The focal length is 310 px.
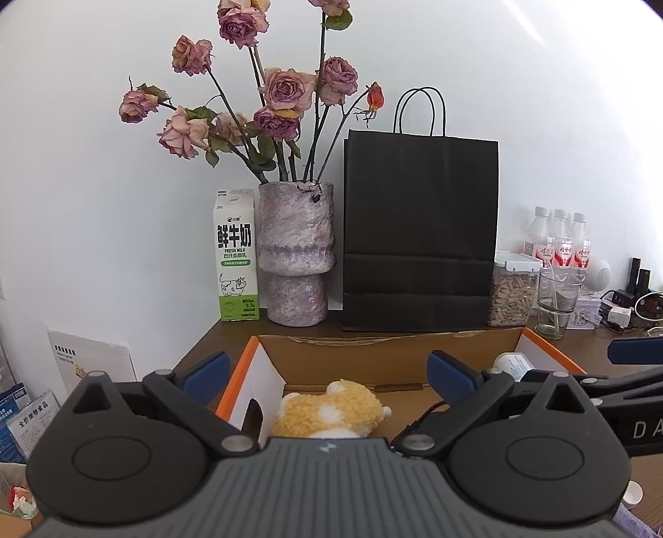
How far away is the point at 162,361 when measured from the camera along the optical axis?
69.9cm

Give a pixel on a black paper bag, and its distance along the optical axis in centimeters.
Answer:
[419,232], 47.5 centimeters

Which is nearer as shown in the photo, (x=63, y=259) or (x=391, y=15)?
(x=391, y=15)

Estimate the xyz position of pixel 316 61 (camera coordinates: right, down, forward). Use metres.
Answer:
(-0.025, -0.426, 0.504)

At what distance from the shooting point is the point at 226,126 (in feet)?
1.471

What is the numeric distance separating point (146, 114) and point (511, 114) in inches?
27.25

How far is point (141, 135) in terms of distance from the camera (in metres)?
0.561

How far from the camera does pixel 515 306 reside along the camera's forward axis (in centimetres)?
49.3

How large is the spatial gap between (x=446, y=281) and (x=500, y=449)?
1.520 feet

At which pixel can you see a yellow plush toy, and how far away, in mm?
(332,410), 227 mm

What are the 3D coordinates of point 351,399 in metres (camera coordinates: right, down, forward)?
(0.019, 0.104, 0.247)

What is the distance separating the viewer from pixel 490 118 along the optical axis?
50.8 cm

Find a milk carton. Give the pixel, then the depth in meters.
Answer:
(236, 257), 0.515 meters

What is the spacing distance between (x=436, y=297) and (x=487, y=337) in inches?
6.57

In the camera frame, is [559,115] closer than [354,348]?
No

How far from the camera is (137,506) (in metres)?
0.034

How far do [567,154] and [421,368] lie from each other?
60.2cm

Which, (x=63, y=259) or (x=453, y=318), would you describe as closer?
(x=453, y=318)

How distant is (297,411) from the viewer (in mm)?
221

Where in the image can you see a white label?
(514,366)

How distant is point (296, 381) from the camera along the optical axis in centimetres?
34.0

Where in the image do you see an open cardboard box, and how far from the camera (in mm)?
(373, 360), 335 mm
